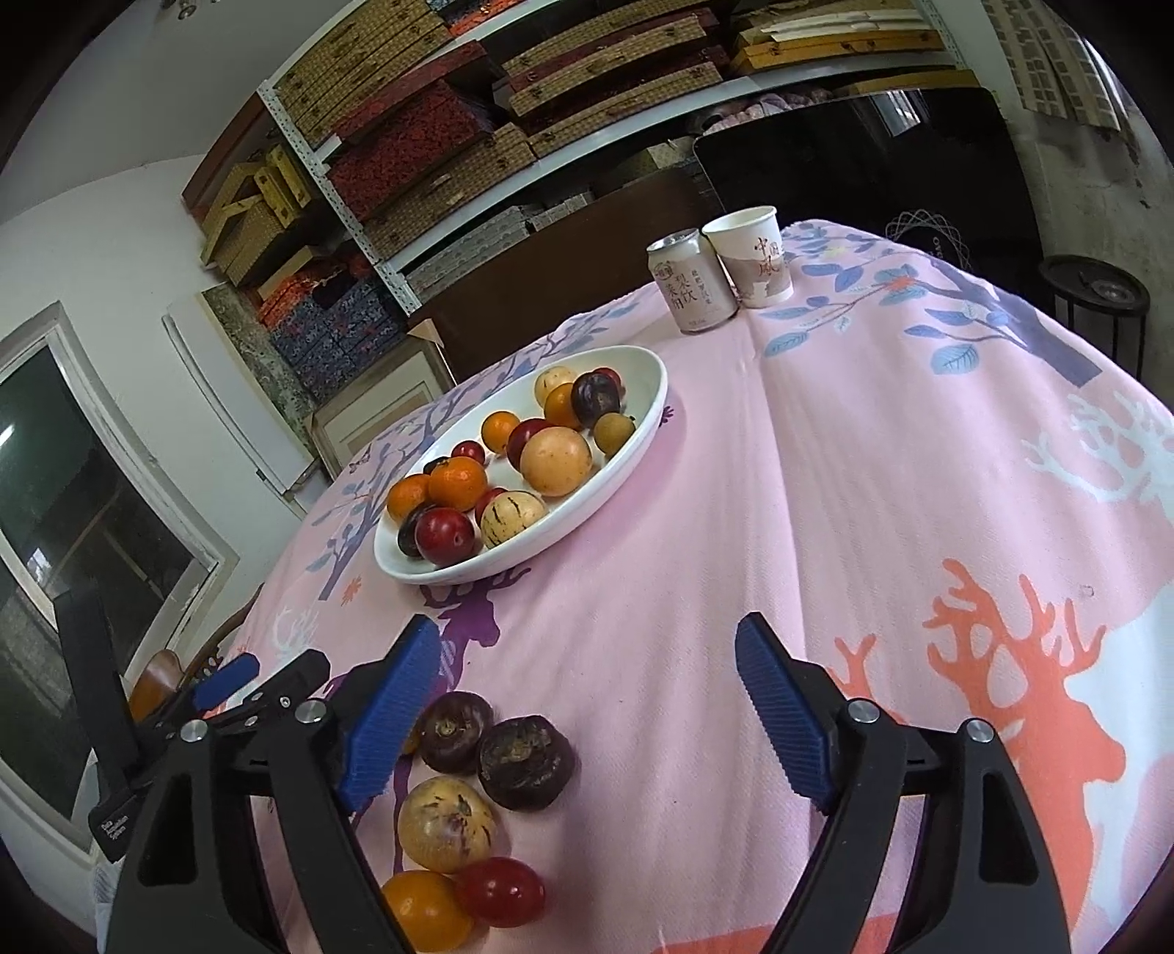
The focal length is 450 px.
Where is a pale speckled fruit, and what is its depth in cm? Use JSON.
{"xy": [511, 511], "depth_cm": 24.0}
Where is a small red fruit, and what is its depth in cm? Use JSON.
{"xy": [446, 538], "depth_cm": 27.3}
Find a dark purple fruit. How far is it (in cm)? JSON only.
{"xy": [523, 759], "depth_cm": 14.8}
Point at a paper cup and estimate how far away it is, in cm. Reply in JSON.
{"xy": [748, 240], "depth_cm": 32.0}
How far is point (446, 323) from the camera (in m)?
1.200
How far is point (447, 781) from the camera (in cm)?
14.6
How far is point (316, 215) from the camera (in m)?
1.117
